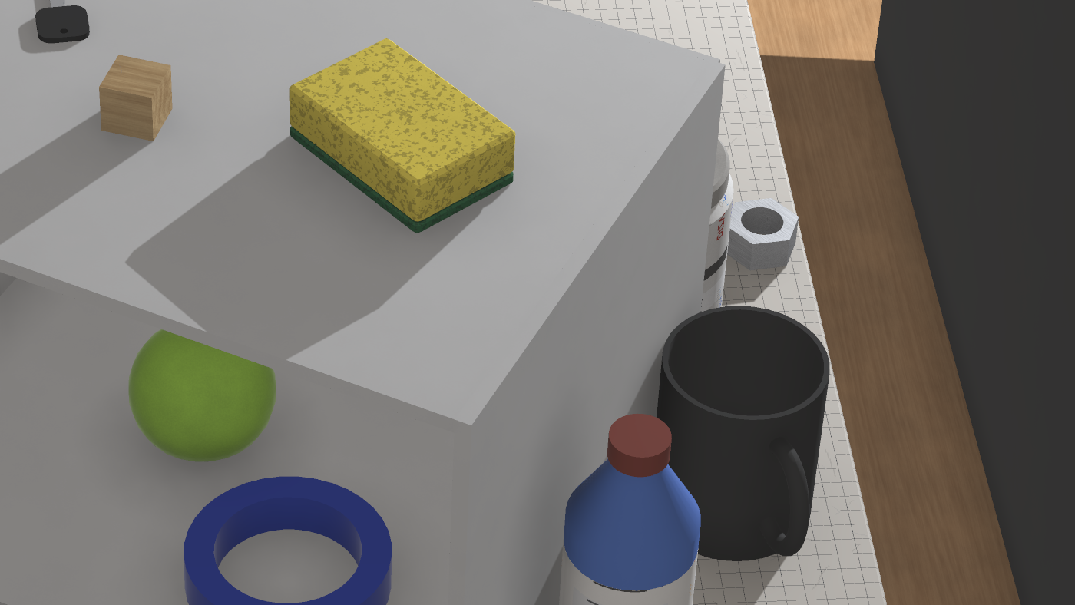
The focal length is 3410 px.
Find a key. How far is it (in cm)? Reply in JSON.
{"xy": [62, 23], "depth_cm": 172.0}
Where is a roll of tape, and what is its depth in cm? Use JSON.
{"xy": [288, 512], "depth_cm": 179.2}
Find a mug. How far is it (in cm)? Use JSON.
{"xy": [745, 454], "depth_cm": 175.6}
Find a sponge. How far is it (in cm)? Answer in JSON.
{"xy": [402, 134], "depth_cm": 161.9}
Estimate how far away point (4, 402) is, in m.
1.863
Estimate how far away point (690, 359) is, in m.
1.814
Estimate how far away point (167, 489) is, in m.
1.819
